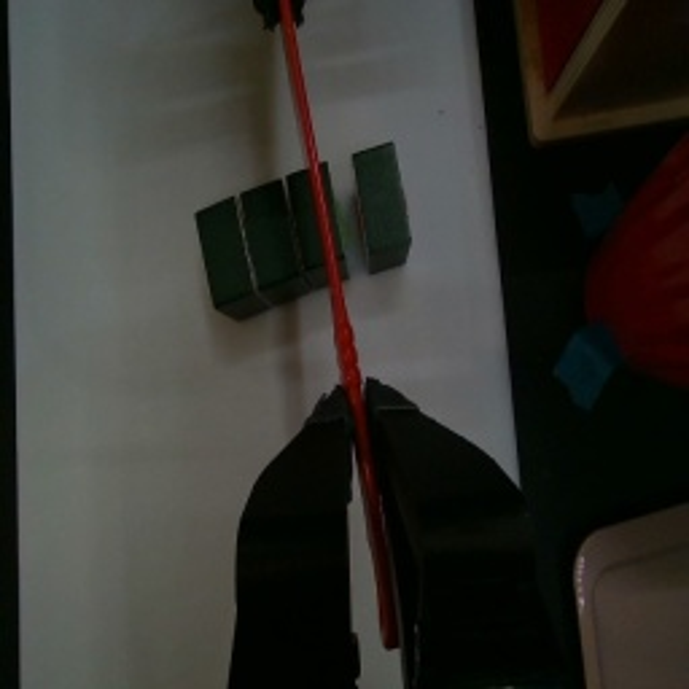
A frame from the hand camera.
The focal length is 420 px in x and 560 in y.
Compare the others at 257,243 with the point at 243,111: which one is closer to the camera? others at 257,243
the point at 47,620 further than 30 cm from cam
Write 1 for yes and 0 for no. 0
